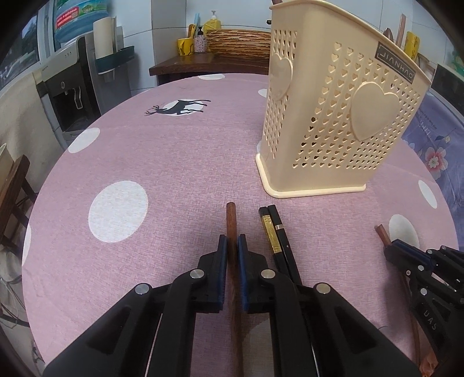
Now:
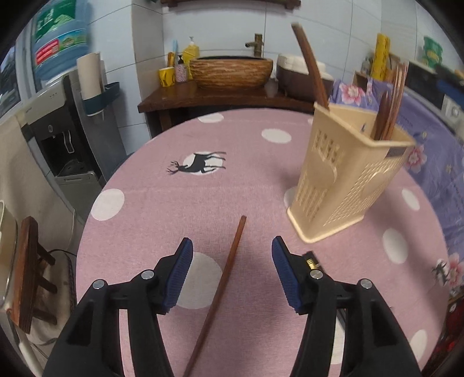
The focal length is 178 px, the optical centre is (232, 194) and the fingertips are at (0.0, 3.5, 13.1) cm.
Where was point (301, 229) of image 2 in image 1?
[267, 177]
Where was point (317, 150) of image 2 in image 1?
[276, 52]
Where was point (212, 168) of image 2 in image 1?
[189, 111]
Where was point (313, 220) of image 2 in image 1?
[276, 155]
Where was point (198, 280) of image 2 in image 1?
[121, 211]
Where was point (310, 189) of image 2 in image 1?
[272, 110]
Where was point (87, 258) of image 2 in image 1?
[49, 184]
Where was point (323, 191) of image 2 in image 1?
[283, 102]
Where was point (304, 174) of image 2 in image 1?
[268, 93]
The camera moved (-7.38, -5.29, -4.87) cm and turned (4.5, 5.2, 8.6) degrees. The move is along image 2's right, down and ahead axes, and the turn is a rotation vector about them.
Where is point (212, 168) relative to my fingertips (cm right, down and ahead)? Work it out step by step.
Same point in image 1: (189, 111)
Lens distortion: too large to triangulate
Depth by eye ≈ 30.4 cm
Right of the camera = (x - centre x) · depth / focal length = (212 - 232) · 30.4 / 178 = -3.4 cm
Down from the camera = (y - centre y) · depth / focal length = (168 - 194) · 30.4 / 178 = -4.4 cm
From the fingertips = (right, down, depth) - fingertips = (-3.4, -4.4, 30.4) - (0.0, 3.5, 13.1) = (-3.4, -7.9, 17.3) cm
Between the fingers? no
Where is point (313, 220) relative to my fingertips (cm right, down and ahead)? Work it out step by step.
Same point in image 1: (276, 155)
Lens distortion: too large to triangulate
Depth by eye ≈ 18.6 cm
Right of the camera ≈ 9.1 cm
Down from the camera ≈ 2.9 cm
From the fingertips = (right, down, depth) - fingertips = (9.1, 2.9, 18.6) - (0.0, 3.5, 13.1) = (9.1, -0.6, 5.5) cm
Between the fingers? no
